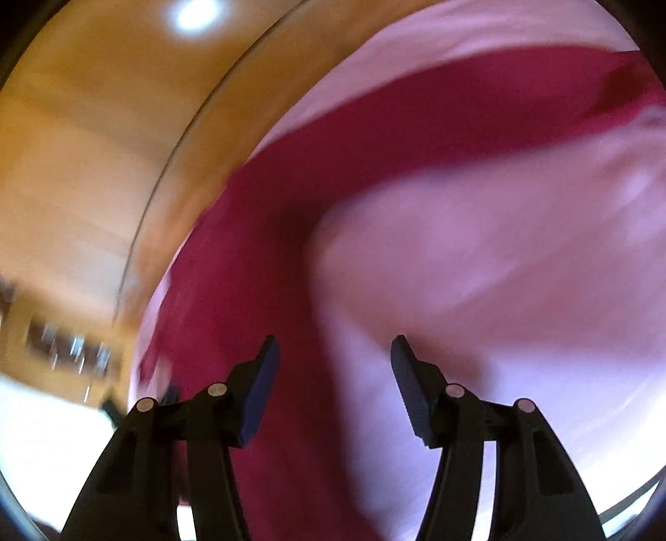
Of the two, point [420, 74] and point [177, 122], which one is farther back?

point [177, 122]

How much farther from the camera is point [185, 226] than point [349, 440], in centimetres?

51.5 centimetres

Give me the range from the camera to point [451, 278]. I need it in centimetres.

11.7 centimetres

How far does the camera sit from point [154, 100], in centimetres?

32.1 centimetres

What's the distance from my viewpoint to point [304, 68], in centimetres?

36.6 centimetres

